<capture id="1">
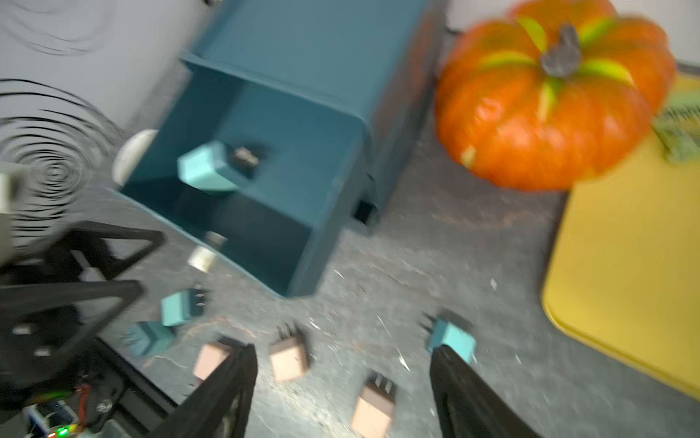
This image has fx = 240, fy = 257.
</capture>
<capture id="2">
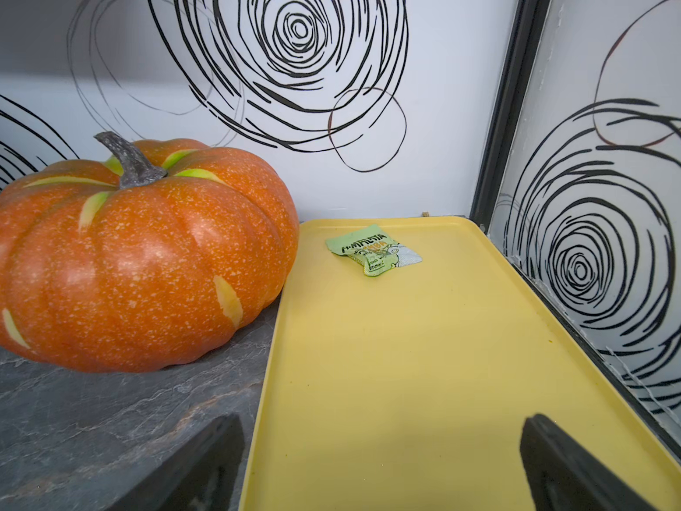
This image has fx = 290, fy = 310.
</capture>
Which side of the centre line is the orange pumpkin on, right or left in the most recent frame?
left

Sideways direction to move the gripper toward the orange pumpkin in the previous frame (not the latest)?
right

